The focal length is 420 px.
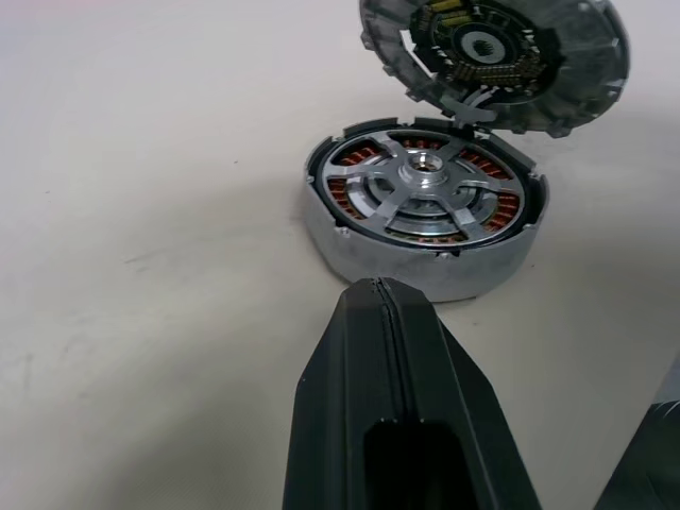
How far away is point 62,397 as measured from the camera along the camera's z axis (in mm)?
116

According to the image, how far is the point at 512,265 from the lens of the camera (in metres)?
0.14

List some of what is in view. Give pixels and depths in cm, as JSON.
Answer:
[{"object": "motor housing", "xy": [425, 207], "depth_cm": 14.1}, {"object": "lid", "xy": [494, 54], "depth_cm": 12.9}, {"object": "spoked rotor", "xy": [430, 169], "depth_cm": 15.2}]

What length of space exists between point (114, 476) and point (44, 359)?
0.149 ft

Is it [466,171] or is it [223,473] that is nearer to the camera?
[223,473]

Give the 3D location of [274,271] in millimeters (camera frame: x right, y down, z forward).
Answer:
(-23, 5, 148)

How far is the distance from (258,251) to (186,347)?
0.143 ft

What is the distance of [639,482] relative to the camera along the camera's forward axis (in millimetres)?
105

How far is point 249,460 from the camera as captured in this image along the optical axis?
102mm

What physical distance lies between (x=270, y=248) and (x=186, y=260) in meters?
0.03

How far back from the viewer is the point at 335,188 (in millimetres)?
147

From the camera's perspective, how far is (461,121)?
157 millimetres

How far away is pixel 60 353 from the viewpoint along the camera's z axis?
0.410ft

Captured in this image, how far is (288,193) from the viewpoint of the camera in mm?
175

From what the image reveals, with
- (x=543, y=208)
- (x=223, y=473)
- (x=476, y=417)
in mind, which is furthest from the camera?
(x=543, y=208)

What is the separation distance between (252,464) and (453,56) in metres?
0.14

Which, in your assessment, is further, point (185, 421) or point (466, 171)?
point (466, 171)

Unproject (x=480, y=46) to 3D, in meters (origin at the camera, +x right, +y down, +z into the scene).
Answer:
(0.044, -0.065, 0.129)
